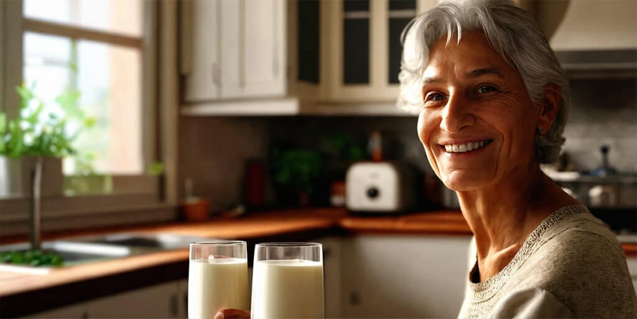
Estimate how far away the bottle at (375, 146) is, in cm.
394.9
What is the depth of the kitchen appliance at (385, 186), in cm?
356.2
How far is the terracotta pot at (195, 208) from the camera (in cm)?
356.8
